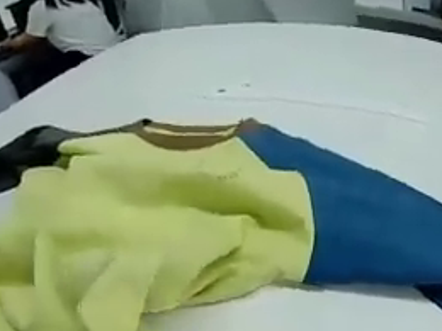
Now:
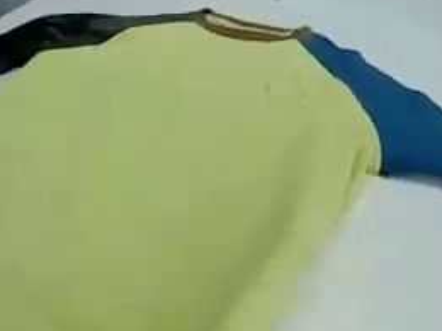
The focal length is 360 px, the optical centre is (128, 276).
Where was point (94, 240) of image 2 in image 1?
out of view
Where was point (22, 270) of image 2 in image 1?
out of view
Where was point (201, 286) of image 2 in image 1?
out of view
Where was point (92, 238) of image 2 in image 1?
out of view
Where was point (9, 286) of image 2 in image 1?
out of view
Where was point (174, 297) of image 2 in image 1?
out of view
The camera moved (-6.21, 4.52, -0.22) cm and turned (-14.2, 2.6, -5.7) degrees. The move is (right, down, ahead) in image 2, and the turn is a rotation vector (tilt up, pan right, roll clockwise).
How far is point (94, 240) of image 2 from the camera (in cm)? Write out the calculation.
Match in image 1: out of view, so can't triangulate
Estimated depth ≈ 19.4 cm
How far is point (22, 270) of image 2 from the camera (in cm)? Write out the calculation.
Match in image 1: out of view, so can't triangulate
Estimated depth ≈ 19.4 cm
